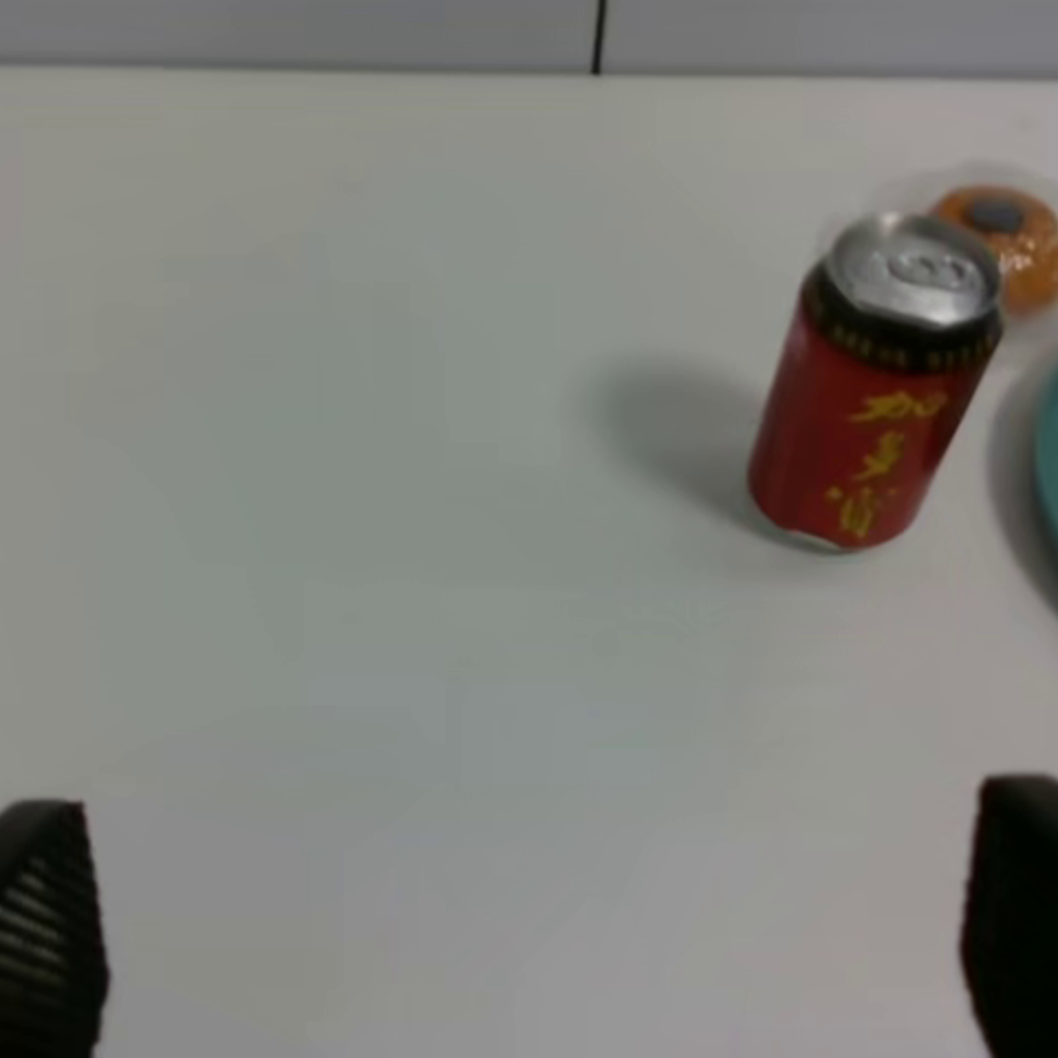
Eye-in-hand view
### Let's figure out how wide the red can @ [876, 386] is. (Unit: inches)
About 2.4in

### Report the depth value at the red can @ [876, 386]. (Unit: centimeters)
About 42.6cm

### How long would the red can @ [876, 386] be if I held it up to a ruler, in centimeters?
About 12.0cm

